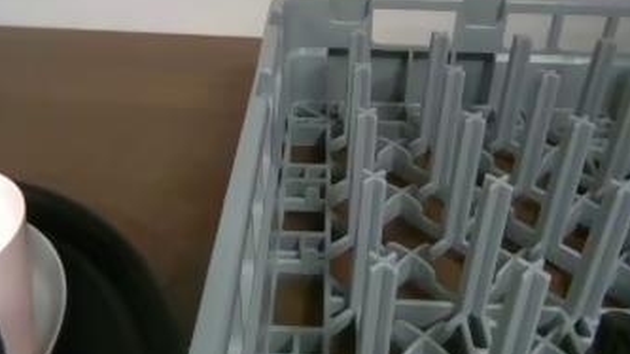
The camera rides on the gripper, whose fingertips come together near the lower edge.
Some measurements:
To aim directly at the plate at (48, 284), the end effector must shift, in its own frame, down.
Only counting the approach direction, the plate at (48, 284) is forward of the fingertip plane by 14.0 cm.
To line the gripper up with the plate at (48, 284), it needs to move 10.8 cm to the left.
